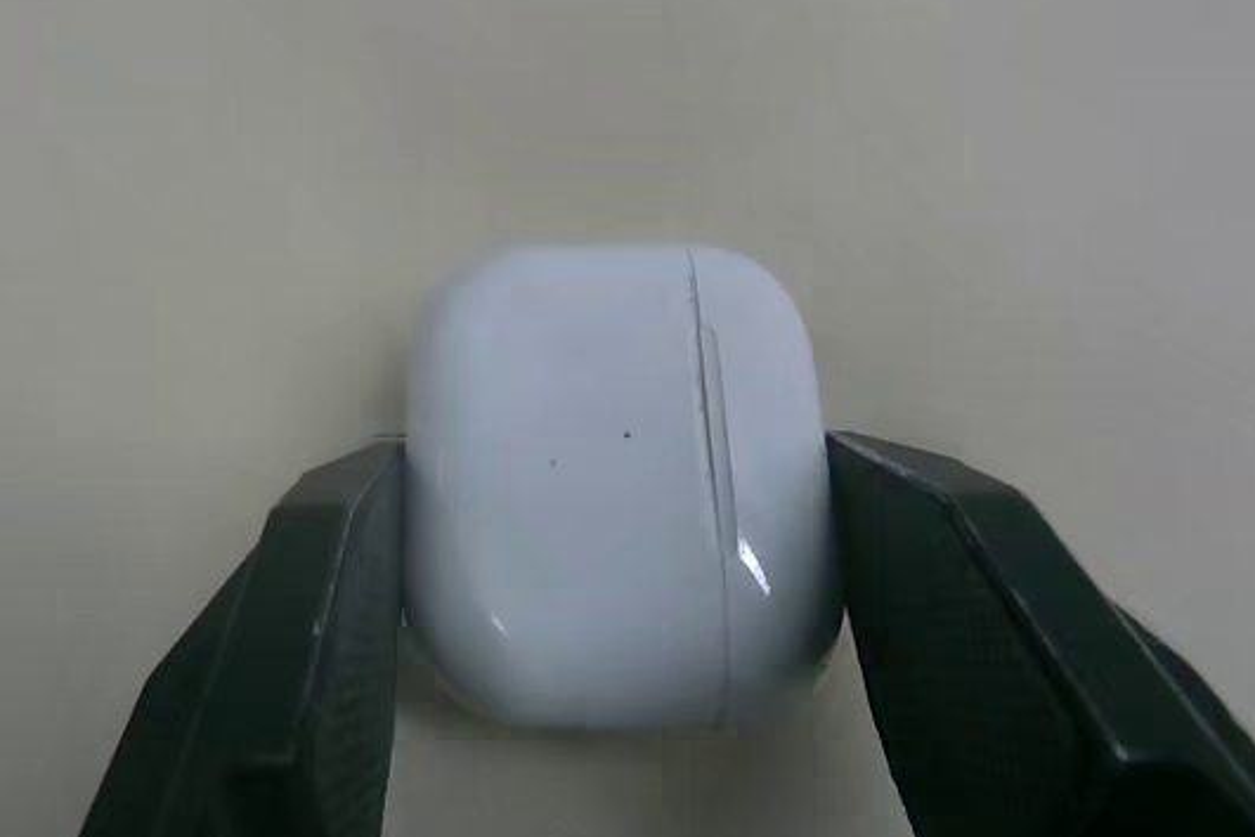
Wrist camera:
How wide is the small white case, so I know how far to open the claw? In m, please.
0.041
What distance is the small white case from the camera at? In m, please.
0.088
